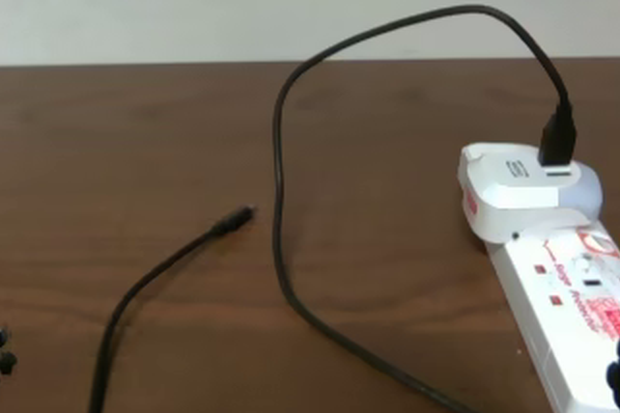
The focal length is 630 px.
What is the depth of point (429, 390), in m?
0.288
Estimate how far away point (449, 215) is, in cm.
40.1
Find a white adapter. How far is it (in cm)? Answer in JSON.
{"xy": [574, 290], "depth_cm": 30.8}
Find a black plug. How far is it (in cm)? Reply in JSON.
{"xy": [557, 147], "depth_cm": 34.0}
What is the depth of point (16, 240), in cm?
39.6
